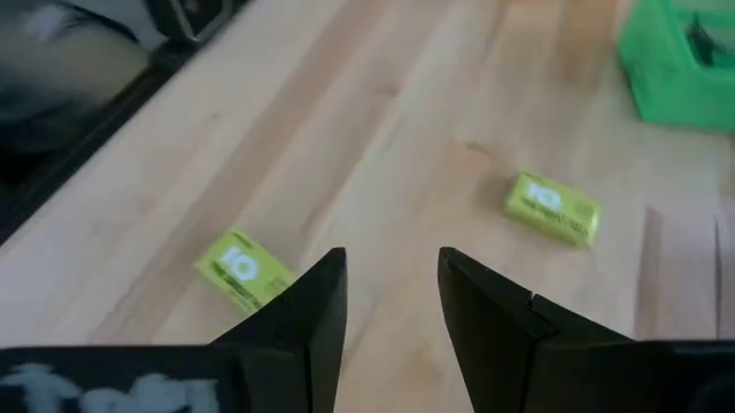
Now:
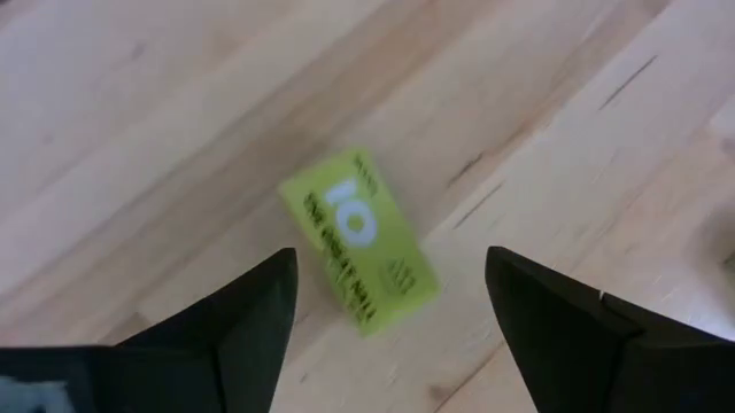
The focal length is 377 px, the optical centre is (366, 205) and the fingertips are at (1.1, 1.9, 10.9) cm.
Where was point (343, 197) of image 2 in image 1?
[232, 256]
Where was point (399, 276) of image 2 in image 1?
[279, 287]
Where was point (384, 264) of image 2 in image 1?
[267, 284]
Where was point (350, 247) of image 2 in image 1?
[243, 281]
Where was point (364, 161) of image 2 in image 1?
[239, 233]
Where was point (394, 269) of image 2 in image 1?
[274, 284]
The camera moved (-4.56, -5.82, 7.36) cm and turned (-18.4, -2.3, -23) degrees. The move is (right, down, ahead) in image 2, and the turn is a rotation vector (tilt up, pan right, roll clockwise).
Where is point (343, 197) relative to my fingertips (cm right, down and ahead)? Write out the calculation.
In image 1: (232, 256)
Lens distortion: small
Corrected for the turn = (232, 256) rotated by (18.4, 2.3, 23) degrees = (260, 82)
Shift in y = 82 - 197 = -115 px
Pixels from centre = 82 - 205 = -123 px
Depth = (focal length × move down - pixels from centre × move ahead) / shift = (377 × (-5.82) - (-123) × 7.36) / (-115) = (-2194.14 - (-905.28)) / (-115) = -1288.86 / (-115) = 11.2 cm
Right of the camera = (x - centre x) × depth / focal length = (343 - 366) × 11.2 / 377 = -0.7 cm
Down from the camera = (y - centre y) × depth / focal length = (197 - 205) × 11.2 / 377 = -0.2 cm
From the fingertips = (right, down, depth) - fingertips = (-0.7, -0.2, 11.2) - (1.1, 1.9, 10.9) = (-1.8, -2.1, 0.3) cm
Between the fingers? no
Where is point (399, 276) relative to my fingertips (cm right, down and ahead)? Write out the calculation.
In image 1: (279, 287)
Lens distortion: small
Corrected for the turn = (279, 287) rotated by (18.4, 2.3, 23) degrees = (294, 131)
Shift in y = 131 - 276 = -145 px
Pixels from centre = 131 - 205 = -74 px
Depth = (focal length × move down - pixels from centre × move ahead) / shift = (377 × (-5.82) - (-74) × 7.36) / (-145) = (-2194.14 - (-544.64)) / (-145) = -1649.5 / (-145) = 11.4 cm
Right of the camera = (x - centre x) × depth / focal length = (399 - 366) × 11.4 / 377 = 1.0 cm
Down from the camera = (y - centre y) × depth / focal length = (276 - 205) × 11.4 / 377 = 2.1 cm
From the fingertips = (right, down, depth) - fingertips = (1.0, 2.1, 11.4) - (1.1, 1.9, 10.9) = (-0.1, 0.2, 0.5) cm
Between the fingers? yes
